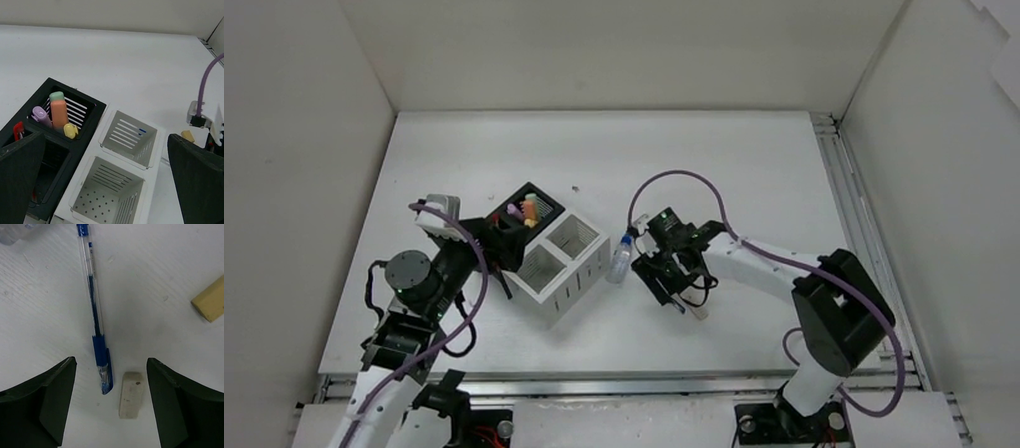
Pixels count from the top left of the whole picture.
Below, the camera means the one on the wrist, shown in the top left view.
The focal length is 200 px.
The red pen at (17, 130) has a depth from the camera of 0.25 m.
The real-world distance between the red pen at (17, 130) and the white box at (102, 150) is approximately 0.11 m.
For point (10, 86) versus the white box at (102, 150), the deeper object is point (10, 86).
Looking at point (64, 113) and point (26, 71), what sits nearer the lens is point (64, 113).
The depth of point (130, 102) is 0.53 m.
